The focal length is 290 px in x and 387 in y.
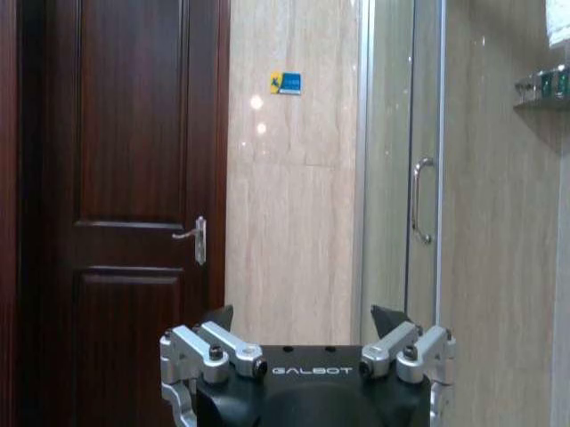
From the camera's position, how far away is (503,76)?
1.174m

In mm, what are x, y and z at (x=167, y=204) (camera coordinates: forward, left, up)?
(1189, 493, 39)

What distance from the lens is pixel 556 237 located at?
1.191 meters

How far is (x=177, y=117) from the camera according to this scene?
3.896 ft

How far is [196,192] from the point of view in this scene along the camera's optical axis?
1196 mm

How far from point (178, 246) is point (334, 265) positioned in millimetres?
640

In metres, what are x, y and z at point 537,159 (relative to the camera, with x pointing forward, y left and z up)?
(1.188, -1.033, 0.177)

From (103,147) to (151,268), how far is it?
41.4cm

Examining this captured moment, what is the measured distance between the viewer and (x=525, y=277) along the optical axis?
46.79 inches

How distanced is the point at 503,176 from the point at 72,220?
175.7cm

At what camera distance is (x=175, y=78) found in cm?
118.6

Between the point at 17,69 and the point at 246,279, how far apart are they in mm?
994

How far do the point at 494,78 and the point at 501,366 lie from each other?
88.7cm

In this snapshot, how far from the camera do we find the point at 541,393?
1198 millimetres

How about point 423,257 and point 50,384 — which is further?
point 50,384

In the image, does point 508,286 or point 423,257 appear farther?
point 508,286

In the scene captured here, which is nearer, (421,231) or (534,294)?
(421,231)

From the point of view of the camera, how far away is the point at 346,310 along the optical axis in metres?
1.154

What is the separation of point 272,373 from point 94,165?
1.310 meters

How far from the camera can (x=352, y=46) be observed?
1.149 meters

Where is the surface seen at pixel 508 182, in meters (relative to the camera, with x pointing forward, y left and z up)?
(1.180, -0.909, 0.104)
